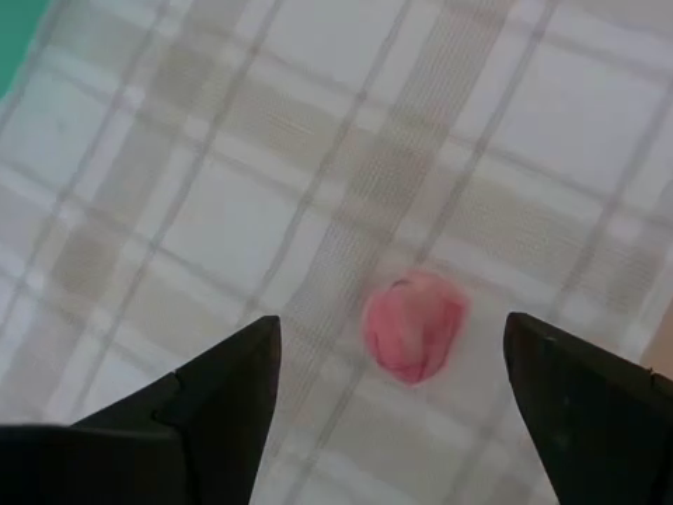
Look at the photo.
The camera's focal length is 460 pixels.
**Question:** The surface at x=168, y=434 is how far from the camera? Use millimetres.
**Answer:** 64 millimetres.

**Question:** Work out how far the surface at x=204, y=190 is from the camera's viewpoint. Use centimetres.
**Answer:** 14.4 centimetres.

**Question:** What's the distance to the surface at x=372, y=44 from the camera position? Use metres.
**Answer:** 0.134 metres.

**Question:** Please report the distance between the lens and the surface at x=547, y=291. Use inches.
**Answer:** 4.8 inches.

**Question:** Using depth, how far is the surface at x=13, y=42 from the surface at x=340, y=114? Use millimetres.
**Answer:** 121 millimetres.

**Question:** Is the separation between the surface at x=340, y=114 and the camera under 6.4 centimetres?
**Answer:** No.

